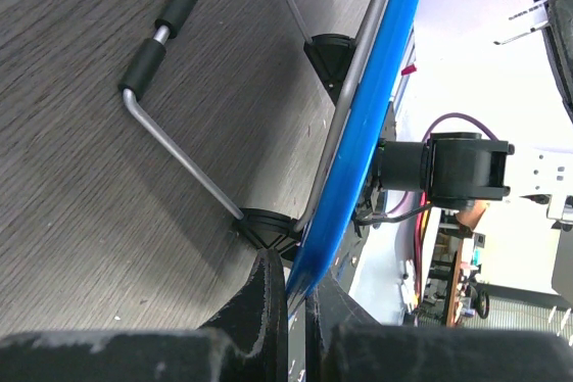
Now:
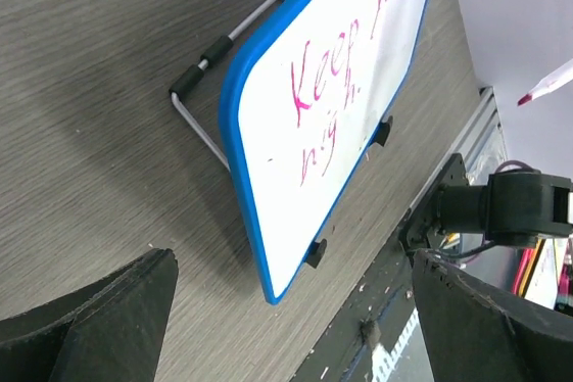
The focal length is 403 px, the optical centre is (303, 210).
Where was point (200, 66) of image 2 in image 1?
[159, 39]
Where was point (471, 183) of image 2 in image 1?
[399, 132]
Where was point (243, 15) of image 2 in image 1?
out of view
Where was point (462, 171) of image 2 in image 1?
[392, 119]
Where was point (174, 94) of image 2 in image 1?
[127, 91]
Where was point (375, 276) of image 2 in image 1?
hidden
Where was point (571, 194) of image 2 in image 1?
[508, 157]
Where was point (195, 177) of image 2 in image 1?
[162, 204]
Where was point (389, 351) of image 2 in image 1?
hidden
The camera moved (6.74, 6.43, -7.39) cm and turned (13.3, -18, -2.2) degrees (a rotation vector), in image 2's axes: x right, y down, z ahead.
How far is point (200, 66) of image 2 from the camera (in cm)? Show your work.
Same point in image 1: (159, 39)
Lens distortion: small
Corrected for the turn = (159, 39) rotated by (-13.3, 18, 2.2) degrees = (301, 145)
Disparity in x = 301 - 200 = 101 px
Pixels from centre = 301 - 303 = -2 px
Depth = (focal length · move right - pixels from centre · move ahead) / disparity = (403 · 6.74 - (-2) · (-7.39)) / 101 = (2716.22 - 14.78) / 101 = 2701.44 / 101 = 26.7 cm
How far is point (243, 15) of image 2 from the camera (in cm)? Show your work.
Same point in image 1: out of view, so can't triangulate
Depth ≈ 30.4 cm
